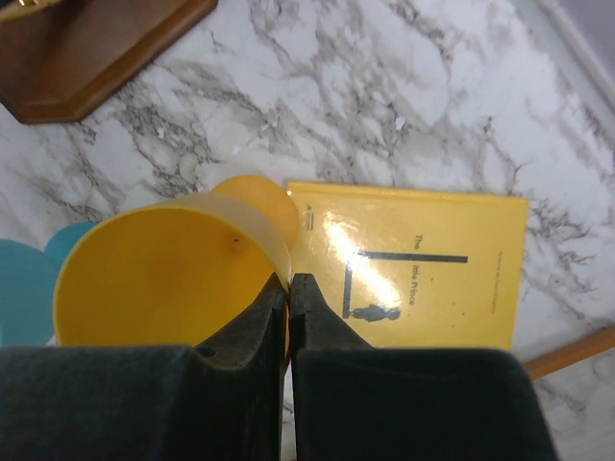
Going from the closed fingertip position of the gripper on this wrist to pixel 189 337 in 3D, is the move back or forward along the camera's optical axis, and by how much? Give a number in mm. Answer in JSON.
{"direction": "forward", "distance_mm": 29}

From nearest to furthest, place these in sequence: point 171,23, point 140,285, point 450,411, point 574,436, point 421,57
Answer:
point 450,411
point 140,285
point 171,23
point 421,57
point 574,436

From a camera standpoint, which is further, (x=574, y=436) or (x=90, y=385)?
(x=574, y=436)

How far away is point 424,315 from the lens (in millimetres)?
336

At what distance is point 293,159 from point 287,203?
0.184 ft

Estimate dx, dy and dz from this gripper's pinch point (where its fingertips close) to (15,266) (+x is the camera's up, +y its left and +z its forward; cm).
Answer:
(0.1, 14.1, 3.9)

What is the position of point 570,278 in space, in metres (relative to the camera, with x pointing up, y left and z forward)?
(-0.044, -0.251, 0.360)

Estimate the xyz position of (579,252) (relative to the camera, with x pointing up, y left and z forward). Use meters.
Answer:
(-0.019, -0.259, 0.358)

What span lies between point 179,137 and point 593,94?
1.227 ft

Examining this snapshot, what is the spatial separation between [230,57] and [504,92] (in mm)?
243

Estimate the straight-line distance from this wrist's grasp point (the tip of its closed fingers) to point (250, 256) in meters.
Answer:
0.055

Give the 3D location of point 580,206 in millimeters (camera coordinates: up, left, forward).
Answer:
(24, -256, 353)

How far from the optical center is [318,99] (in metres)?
0.323

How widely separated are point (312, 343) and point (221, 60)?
29.6 centimetres

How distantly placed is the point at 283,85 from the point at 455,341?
27.2 centimetres

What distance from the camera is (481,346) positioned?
1.131 feet

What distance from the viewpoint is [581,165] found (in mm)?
349

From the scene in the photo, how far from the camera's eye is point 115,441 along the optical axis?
0.030 meters

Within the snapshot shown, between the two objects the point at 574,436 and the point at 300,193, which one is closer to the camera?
the point at 300,193

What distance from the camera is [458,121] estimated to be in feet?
1.098

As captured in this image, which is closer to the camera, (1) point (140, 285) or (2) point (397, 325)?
(1) point (140, 285)

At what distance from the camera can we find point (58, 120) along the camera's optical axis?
300mm

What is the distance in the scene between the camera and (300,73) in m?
0.319

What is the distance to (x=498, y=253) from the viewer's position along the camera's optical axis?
1.101 ft

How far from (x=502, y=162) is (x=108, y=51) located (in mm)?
345

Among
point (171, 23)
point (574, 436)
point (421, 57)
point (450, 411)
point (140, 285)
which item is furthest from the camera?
point (574, 436)

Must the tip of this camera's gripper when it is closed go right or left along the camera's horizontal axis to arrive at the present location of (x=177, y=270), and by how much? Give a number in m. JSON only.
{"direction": "left", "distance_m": 0.056}
